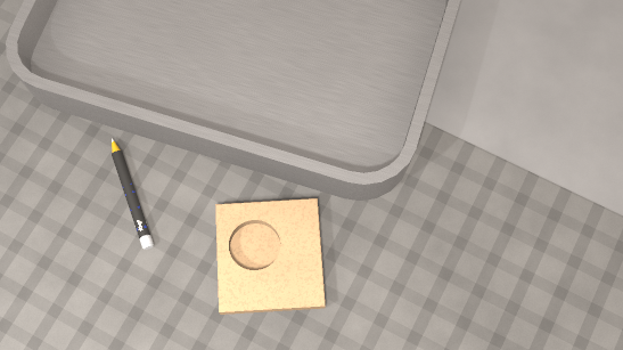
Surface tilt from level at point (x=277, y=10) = 0°
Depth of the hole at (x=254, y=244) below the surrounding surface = 0.01 m
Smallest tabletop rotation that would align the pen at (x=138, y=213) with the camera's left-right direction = 69°
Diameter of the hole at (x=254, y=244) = 0.04 m
